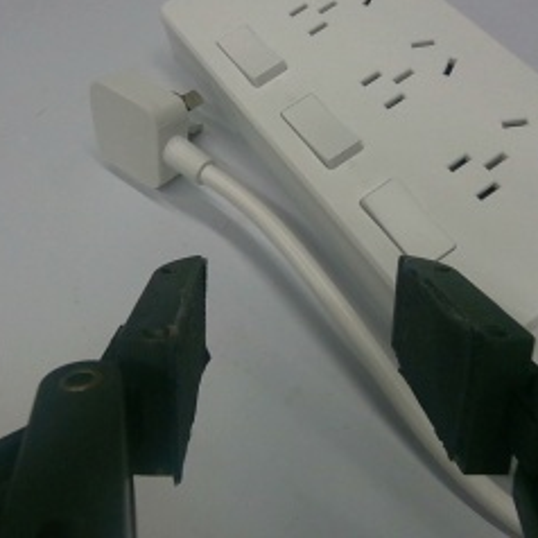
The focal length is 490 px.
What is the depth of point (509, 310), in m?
0.135
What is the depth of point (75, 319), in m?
0.184
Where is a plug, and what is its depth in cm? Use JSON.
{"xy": [139, 114], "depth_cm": 17.0}
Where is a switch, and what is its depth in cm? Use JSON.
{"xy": [319, 127], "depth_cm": 16.6}
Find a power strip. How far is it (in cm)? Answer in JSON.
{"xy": [441, 161], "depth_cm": 15.5}
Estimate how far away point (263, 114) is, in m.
0.174
